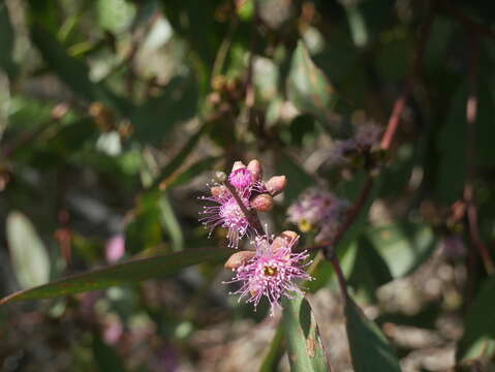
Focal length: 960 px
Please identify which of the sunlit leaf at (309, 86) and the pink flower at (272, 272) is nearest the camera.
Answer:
The pink flower.
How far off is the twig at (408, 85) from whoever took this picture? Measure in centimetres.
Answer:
Around 38.8 cm.
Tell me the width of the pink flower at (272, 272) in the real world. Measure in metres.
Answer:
Around 0.025 m.
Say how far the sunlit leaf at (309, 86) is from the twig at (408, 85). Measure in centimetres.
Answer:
Around 5.6 cm.
